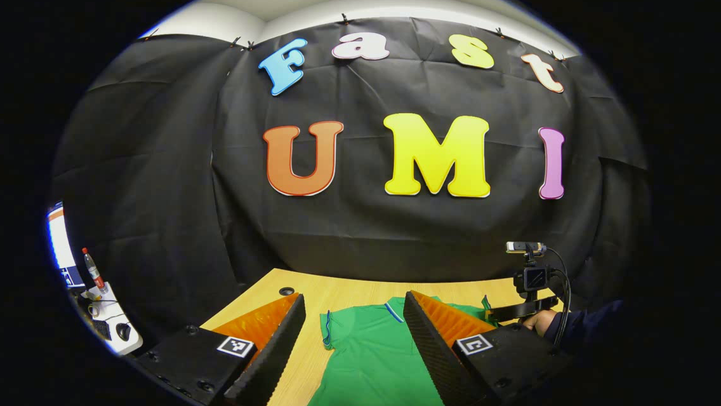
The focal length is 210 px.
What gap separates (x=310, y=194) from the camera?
0.690 meters

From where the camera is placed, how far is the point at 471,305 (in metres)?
0.471

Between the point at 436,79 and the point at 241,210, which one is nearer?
the point at 436,79

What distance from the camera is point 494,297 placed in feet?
1.637

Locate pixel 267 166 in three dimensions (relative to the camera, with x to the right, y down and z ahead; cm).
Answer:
(-35.4, -16.2, 71.0)

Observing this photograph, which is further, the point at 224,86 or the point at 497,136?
the point at 224,86

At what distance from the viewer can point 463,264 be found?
62.8 centimetres

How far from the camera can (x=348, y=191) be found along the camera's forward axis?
0.667 metres

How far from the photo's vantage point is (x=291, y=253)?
72.8 cm

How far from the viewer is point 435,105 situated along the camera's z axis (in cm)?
58.9

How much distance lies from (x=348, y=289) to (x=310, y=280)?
14.8cm

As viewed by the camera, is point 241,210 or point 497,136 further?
point 241,210

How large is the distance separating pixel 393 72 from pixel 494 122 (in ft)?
1.354

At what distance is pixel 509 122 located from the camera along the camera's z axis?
51.9 cm

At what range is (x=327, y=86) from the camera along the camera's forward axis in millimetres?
656

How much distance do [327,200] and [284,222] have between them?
0.196m

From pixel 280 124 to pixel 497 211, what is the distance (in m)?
0.865

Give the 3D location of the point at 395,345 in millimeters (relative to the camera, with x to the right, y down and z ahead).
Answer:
(83, 368, 351)

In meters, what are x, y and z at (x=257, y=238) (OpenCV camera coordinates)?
(-0.427, 0.162, 0.752)

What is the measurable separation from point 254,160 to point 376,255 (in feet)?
2.027

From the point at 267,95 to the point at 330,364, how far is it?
105.3 centimetres
